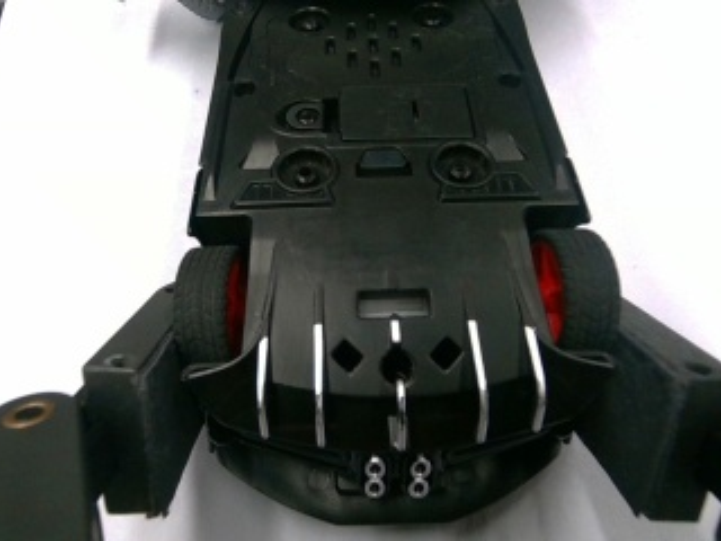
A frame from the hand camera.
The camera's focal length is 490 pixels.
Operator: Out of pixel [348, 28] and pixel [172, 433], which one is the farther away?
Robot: Pixel [348, 28].
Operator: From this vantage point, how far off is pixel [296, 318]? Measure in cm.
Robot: 6.5 cm.
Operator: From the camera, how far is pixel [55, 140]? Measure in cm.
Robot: 13.3 cm.
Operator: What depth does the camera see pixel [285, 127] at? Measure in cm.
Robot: 8.3 cm.
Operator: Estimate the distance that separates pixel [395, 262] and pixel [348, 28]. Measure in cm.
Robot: 5.7 cm.
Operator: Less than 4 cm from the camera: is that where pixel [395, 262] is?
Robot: Nope.
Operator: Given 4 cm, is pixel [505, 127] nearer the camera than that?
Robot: Nope.
